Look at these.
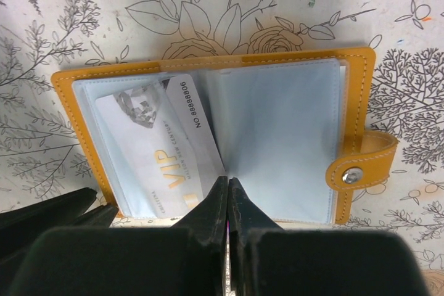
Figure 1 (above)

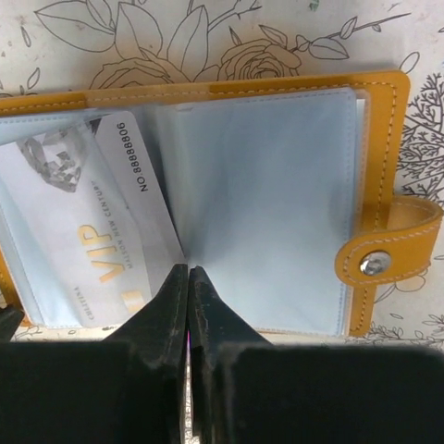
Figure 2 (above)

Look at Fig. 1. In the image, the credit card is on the left.
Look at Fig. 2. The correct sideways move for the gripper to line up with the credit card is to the left.
